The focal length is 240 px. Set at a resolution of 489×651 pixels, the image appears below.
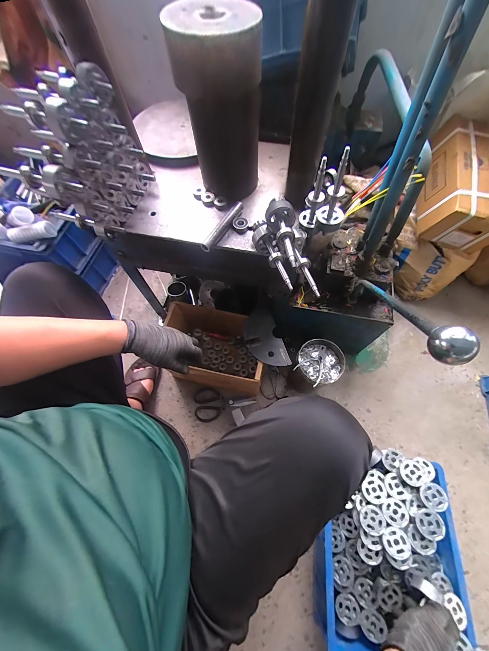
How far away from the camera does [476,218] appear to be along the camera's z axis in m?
0.685

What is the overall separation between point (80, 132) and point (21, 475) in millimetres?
484

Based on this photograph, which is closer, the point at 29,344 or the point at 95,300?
the point at 29,344

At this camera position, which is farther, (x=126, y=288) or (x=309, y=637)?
(x=126, y=288)

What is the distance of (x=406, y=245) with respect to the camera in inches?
33.91

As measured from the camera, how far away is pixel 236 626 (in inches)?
11.43

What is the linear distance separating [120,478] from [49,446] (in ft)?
0.277

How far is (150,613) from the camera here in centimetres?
19.4

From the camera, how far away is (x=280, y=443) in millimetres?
293

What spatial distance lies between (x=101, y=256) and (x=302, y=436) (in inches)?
40.87

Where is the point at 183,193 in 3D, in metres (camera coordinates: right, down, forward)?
(-0.140, -0.308, 0.595)

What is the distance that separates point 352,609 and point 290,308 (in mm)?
724

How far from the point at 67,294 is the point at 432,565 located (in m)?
1.009

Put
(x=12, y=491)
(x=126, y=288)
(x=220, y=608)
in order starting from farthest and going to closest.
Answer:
(x=126, y=288) > (x=220, y=608) > (x=12, y=491)

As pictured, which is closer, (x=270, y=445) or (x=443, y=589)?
(x=270, y=445)

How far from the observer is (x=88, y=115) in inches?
17.46

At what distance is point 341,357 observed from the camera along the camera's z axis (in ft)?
2.162

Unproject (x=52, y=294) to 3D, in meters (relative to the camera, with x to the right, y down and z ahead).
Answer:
(-0.367, -0.056, 0.485)

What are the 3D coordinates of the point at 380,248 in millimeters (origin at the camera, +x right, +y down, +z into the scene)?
(341, -185, 589)

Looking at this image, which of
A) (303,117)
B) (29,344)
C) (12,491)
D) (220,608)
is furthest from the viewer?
(303,117)

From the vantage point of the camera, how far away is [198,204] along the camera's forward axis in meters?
0.587

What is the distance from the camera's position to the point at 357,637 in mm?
484

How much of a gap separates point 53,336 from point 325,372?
0.597 meters
